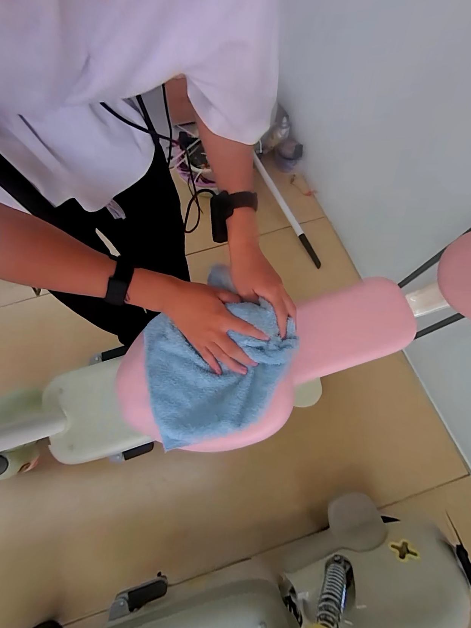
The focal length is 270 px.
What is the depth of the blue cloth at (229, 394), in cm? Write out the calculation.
Endpoints: (144, 347), (298, 347)
Real size ≈ 22.8 cm
Apparent size = 298 - 144 = 154 px
Depth = focal length × real size / apparent size = 270 × 22.8 / 154 = 40.0 cm
